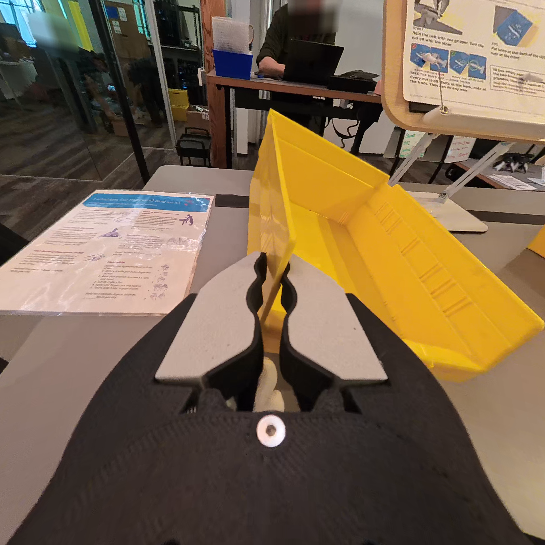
> Estimate, in the real 3D scene, the distance from point <115, 121> to point <354, 431>.
1) 1279.7cm
2) 517.9cm
3) 2011.7cm
4) 814.1cm
2) 517.9cm
> Estimate, in the real 3D scene, the distance from point <484, 16> to point <407, 396>.
1) 30.2cm
2) 115.5cm
3) 59.0cm
3) 59.0cm
> Estimate, in the real 3D scene, the distance from point <0, 439> to point <23, 536>.
1) 14.2cm
2) 20.8cm
2) 20.8cm
> depth of point <484, 16>
1) 35.0cm
2) 17.2cm
1) 35.0cm
> Quick one: depth of point <115, 121>?
1) 576.4cm
2) 375.5cm
2) 375.5cm
> Given point <539, 143> and point <407, 396>, return the one closer to the camera.
1) point <407, 396>
2) point <539, 143>
1) point <407, 396>
